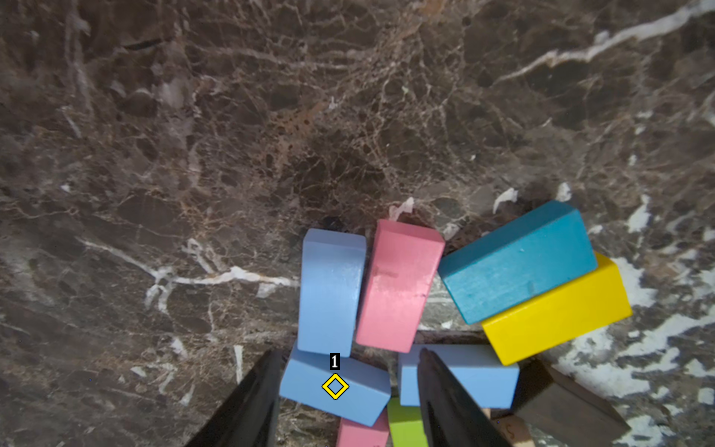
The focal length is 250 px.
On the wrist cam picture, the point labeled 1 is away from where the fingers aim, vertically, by 5.3cm down.
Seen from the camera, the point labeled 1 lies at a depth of 14.1cm.
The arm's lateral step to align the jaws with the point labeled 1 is 0.8cm to the left.
